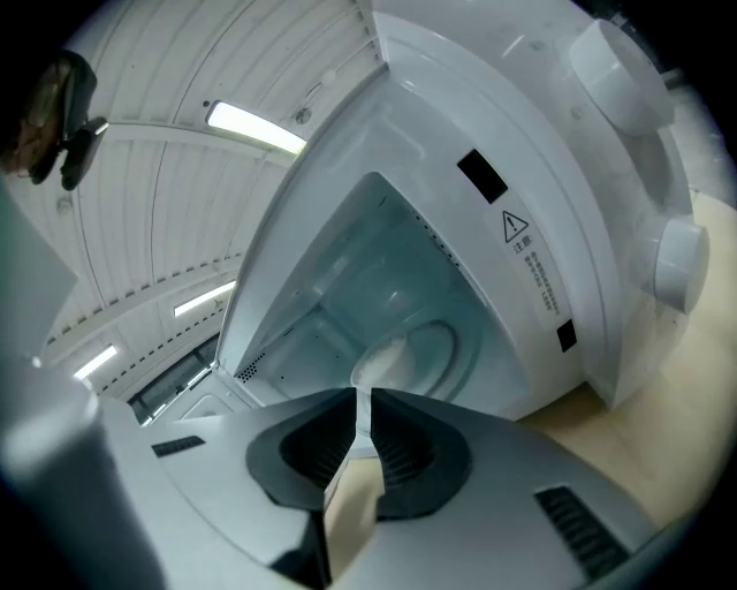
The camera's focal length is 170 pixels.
the bowl at (385, 364) ↔ the spot at pixel (244, 305) distance (millimeters) = 161
the bowl at (385, 364) z distance from camera (millimeters) = 202
the spot at pixel (271, 206) camera distance (millimeters) = 84
farthest of the spot at pixel (479, 311) and the spot at pixel (443, 184) = spot at pixel (479, 311)
distance from camera to the spot at pixel (249, 210) (millimeters) = 2213
Distance (the spot at pixel (443, 184), the spot at pixel (479, 311)) (millimeters) = 201
